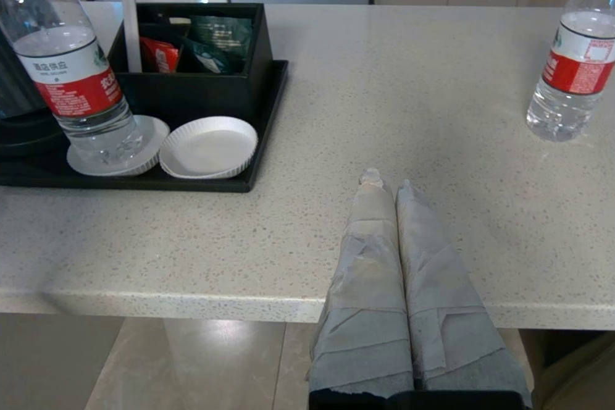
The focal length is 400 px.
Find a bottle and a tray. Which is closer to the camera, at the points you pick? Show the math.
Bottle: at (597, 20), depth ≈ 35.2 cm
Tray: at (40, 170), depth ≈ 41.0 cm
Compare the depths: 35.2 < 41.0
Closer to the camera: bottle
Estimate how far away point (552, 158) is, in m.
0.422
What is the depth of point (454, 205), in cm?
38.5
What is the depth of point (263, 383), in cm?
99.9
